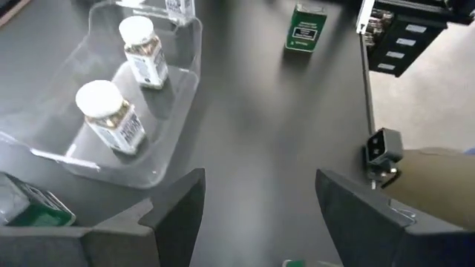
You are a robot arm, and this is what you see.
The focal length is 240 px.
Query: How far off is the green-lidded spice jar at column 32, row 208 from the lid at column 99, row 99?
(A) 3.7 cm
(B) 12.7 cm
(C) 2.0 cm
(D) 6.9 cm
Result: (B) 12.7 cm
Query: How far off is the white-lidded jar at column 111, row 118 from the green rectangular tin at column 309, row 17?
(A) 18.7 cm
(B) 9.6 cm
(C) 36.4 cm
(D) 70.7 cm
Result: (C) 36.4 cm
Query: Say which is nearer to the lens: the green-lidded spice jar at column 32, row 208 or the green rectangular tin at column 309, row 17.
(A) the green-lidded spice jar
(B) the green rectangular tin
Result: (A) the green-lidded spice jar
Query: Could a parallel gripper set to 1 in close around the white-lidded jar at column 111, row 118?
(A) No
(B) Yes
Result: (A) No
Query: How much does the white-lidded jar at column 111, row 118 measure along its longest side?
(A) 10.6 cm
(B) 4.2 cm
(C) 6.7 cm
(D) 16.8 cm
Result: (A) 10.6 cm
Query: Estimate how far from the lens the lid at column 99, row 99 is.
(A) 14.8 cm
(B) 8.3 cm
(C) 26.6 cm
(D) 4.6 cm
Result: (C) 26.6 cm
